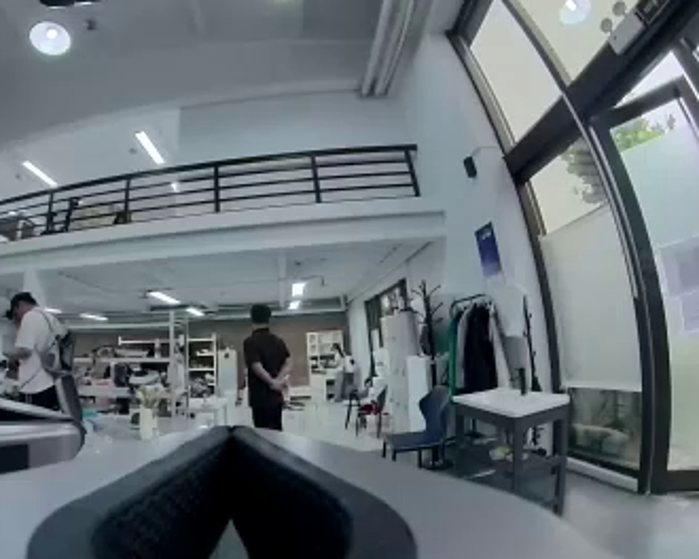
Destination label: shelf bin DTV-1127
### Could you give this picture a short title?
Workshop beneath a railed mezzanine

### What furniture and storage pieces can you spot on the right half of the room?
There is a blue chair, a small table with a pale top, a coat stand and a rack of hanging clothes.

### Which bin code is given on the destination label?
DTV-1127

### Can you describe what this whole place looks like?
It is a bright, white-walled indoor space with an upper level behind a black railing and tall dark-framed windows on the right. People stand on the lower floor, with cluttered shelves and work surfaces behind them. Part of a dark gripper fills the bottom of the view.

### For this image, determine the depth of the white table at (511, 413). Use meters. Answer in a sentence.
The estimated depth of the white table at (511, 413) from the camera is 1.74m.

